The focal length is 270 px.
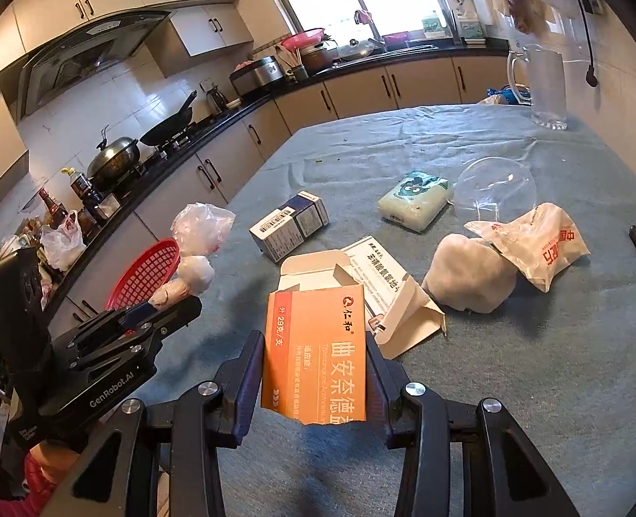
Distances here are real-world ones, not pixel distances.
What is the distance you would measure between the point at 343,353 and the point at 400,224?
0.18 meters

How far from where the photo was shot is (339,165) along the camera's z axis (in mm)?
403

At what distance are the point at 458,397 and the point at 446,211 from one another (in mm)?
183

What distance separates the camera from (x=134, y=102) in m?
1.12

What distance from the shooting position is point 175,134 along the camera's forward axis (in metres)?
1.13

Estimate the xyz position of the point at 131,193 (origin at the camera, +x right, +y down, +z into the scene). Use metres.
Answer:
(-0.714, -0.260, 0.814)

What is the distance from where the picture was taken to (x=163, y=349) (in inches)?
9.65

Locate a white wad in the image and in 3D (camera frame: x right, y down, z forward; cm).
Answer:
(469, 277), at (9.4, 1.1, 14.5)

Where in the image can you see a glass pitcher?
(547,86)

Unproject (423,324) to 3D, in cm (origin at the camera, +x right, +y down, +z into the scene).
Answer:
(7.3, 4.5, 16.9)

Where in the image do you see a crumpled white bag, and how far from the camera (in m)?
[534,242], 0.127 m

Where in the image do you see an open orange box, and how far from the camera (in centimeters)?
(313, 351), 10.1 centimeters

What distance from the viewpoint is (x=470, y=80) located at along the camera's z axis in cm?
98.0

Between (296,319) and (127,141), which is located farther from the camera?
(127,141)

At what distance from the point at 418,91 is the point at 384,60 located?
0.25m

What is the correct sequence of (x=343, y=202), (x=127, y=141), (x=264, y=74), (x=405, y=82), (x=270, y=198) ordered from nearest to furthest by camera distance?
1. (x=343, y=202)
2. (x=270, y=198)
3. (x=127, y=141)
4. (x=405, y=82)
5. (x=264, y=74)

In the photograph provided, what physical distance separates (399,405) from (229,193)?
1.27 m

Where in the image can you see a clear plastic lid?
[495,190]

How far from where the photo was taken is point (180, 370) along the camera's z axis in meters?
0.22

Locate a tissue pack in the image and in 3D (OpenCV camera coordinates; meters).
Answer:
(415,199), at (0.095, -0.058, 0.243)

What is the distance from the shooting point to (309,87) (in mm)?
1352

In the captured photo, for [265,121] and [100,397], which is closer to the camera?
[100,397]

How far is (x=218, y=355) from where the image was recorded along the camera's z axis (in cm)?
21.6
